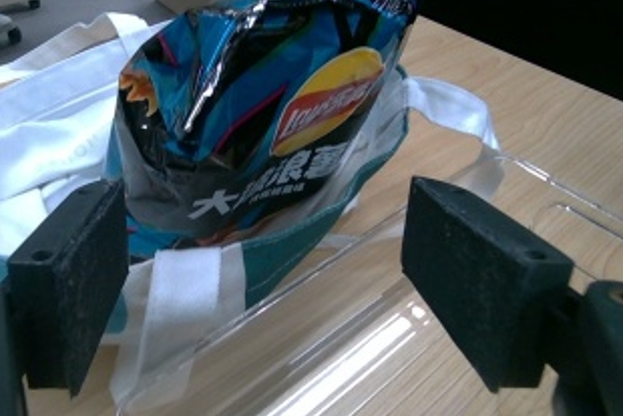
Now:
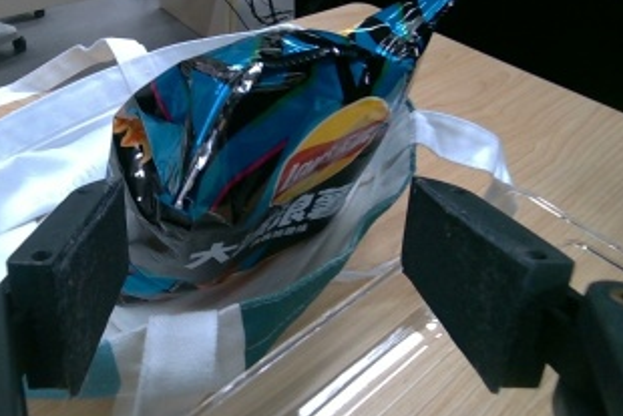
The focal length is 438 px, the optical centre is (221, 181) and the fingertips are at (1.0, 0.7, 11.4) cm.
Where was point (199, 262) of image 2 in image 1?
[202, 211]
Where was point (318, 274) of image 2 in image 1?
[315, 219]
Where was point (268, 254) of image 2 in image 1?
[266, 213]
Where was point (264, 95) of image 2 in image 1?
[266, 38]
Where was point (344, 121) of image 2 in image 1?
[341, 70]
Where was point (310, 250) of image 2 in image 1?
[307, 207]
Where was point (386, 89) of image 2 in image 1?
[381, 42]
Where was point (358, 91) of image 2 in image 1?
[354, 40]
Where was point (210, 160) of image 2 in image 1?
[215, 100]
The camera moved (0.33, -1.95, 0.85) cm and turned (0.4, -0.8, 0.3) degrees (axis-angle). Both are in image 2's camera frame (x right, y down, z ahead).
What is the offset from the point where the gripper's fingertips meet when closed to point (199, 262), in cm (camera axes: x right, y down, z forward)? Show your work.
Same point in image 1: (202, 211)
Lens distortion: small
Corrected for the turn = (202, 211) rotated by (-0.4, 0.8, -0.3) degrees = (208, 214)
Disparity in y = 214 - 262 = -48 px
Pixels from centre = 214 - 181 = 33 px
Depth = (focal length * move down - pixels from centre * move ahead) / disparity = (438 * (-1.95) - 33 * 0.85) / (-48) = (-854.1 - 28.05) / (-48) = -882.15 / (-48) = 18.4 cm
Right of the camera = (x - centre x) * depth / focal length = (199 - 221) * 18.4 / 438 = -0.9 cm
Down from the camera = (y - centre y) * depth / focal length = (262 - 181) * 18.4 / 438 = 3.4 cm
From the fingertips = (right, down, depth) - fingertips = (-0.9, 3.4, 18.4) - (1.0, 0.7, 11.4) = (-1.9, 2.7, 7.0) cm
Would closing now pinch that exact spot? no
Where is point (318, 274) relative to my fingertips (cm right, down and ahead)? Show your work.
Same point in image 1: (315, 219)
Lens distortion: small
Corrected for the turn = (315, 219) rotated by (-0.4, 0.8, -0.3) degrees = (322, 222)
Disparity in y = 222 - 274 = -52 px
Pixels from centre = 222 - 181 = 41 px
Depth = (focal length * move down - pixels from centre * move ahead) / disparity = (438 * (-1.95) - 41 * 0.85) / (-52) = (-854.1 - 34.85) / (-52) = -888.95 / (-52) = 17.1 cm
Right of the camera = (x - centre x) * depth / focal length = (318 - 221) * 17.1 / 438 = 3.8 cm
Down from the camera = (y - centre y) * depth / focal length = (274 - 181) * 17.1 / 438 = 3.6 cm
From the fingertips = (right, down, depth) - fingertips = (3.8, 3.6, 17.1) - (1.0, 0.7, 11.4) = (2.8, 2.9, 5.7) cm
Would closing now pinch that exact spot? no
